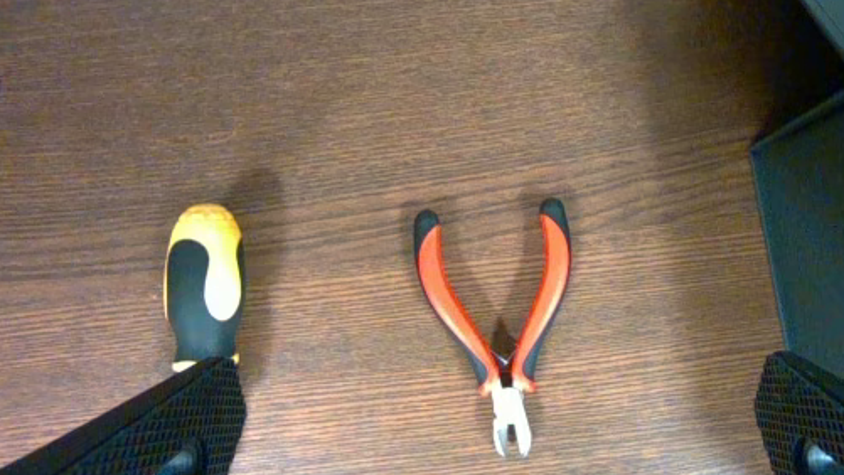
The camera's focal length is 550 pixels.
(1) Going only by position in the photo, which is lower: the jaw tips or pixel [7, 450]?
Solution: pixel [7, 450]
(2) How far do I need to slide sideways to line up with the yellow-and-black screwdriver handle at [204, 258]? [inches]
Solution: left 4.6 in
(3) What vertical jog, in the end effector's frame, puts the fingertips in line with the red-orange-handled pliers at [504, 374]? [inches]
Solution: down 3.9 in
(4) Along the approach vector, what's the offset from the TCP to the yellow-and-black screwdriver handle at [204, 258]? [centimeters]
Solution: 11.0 cm
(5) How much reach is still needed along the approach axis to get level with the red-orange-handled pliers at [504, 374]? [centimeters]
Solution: 10.3 cm
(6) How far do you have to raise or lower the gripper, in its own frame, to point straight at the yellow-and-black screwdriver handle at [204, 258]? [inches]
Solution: down 1.8 in
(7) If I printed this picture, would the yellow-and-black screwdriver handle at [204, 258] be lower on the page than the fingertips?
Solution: no
